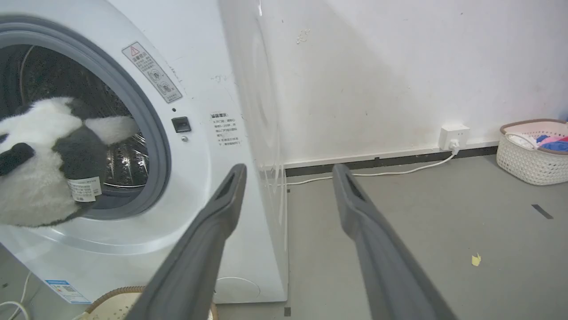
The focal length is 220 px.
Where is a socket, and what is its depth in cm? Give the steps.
Pixel: (456, 131)
Endpoints: (439, 138), (468, 136)
Size in the image = √((468 - 439)² + (138 - 136)²) = 29 px
Actual size ≈ 11.9 cm
Distance = focal length · actual size / size in the image = 220 · 11.9 / 29 = 90.3 cm
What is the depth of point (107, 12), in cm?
25.1
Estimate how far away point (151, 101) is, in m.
0.307
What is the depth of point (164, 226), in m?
0.426
